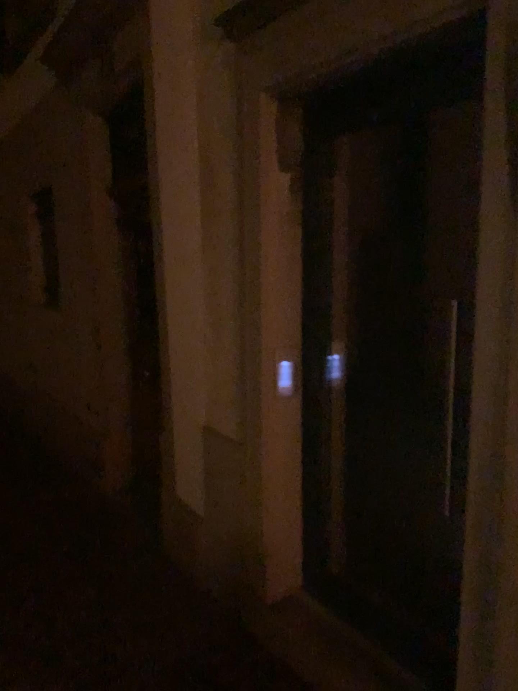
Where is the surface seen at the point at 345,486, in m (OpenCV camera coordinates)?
(0.32, 0.54, 2.14)

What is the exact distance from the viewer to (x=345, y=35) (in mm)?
1670

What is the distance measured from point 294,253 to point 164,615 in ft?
5.53

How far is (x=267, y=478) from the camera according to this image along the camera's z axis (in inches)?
89.2

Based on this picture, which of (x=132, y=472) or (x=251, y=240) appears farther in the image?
(x=132, y=472)

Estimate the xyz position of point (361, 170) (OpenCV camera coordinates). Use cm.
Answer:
(35, -56, 194)

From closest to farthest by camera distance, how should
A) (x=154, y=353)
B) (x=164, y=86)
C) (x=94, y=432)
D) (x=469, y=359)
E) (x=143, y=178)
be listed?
(x=469, y=359) → (x=164, y=86) → (x=143, y=178) → (x=154, y=353) → (x=94, y=432)

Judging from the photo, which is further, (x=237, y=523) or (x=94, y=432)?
(x=94, y=432)

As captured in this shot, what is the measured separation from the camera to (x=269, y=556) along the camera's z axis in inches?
90.8

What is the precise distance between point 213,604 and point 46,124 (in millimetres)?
3591

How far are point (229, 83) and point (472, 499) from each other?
5.61ft

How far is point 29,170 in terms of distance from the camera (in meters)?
4.68

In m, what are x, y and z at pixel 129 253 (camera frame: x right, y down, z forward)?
(-0.82, -0.54, 3.74)

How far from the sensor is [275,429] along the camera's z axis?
2.25 metres

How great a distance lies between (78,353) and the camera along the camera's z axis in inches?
175

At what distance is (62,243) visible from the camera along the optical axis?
4.42 metres

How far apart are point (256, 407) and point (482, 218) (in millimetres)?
1182

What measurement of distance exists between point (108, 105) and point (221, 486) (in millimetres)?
2395

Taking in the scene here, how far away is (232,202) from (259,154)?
0.27 metres

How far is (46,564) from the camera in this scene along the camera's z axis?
312cm

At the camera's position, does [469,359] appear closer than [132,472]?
Yes

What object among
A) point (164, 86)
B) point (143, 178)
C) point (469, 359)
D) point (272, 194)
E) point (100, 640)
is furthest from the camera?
point (143, 178)

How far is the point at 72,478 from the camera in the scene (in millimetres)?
4449
